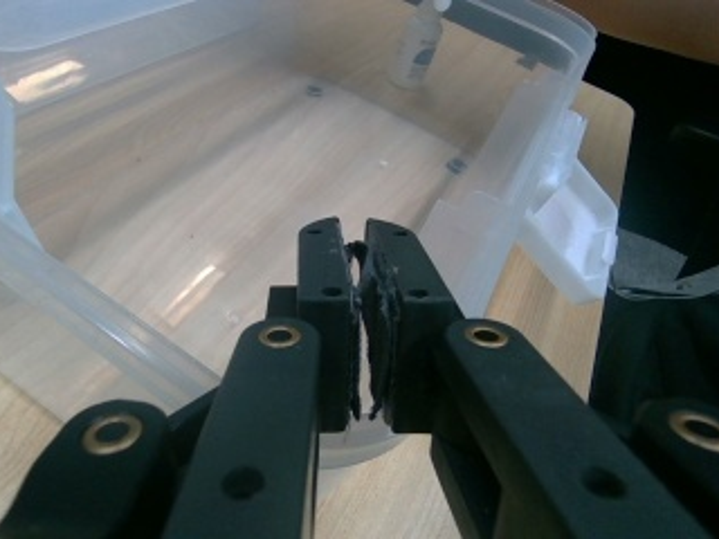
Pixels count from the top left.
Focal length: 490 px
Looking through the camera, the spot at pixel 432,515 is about 183 mm away.
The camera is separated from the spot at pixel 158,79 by 321 mm.
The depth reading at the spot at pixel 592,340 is 272 mm.
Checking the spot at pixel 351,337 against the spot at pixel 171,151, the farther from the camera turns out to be the spot at pixel 171,151.
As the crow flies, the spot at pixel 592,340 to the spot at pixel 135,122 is 288 mm.
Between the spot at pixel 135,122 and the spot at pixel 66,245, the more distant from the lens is the spot at pixel 135,122.
